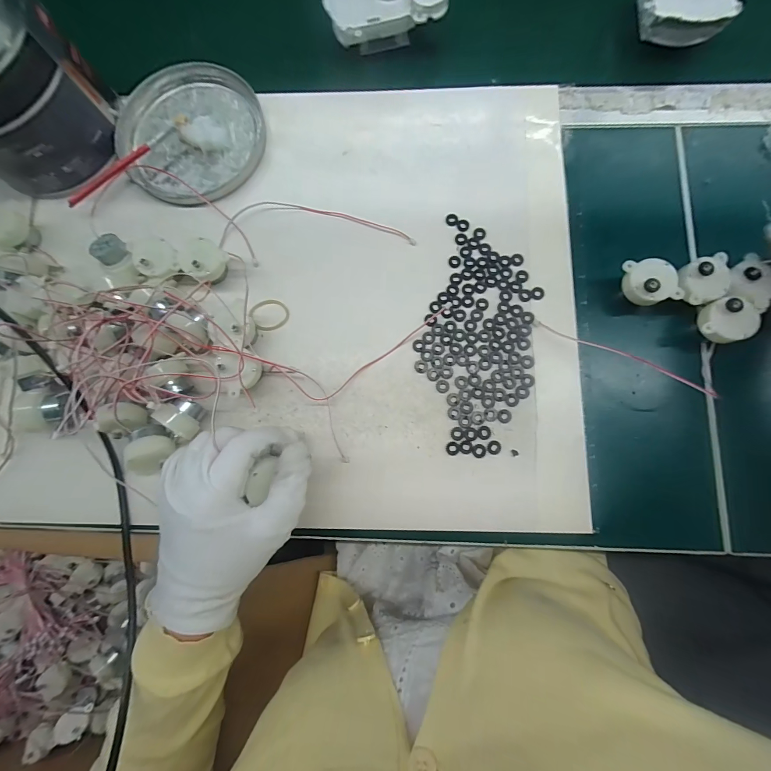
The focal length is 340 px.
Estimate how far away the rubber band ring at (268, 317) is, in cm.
28.4
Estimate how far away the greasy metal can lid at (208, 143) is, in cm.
30.6
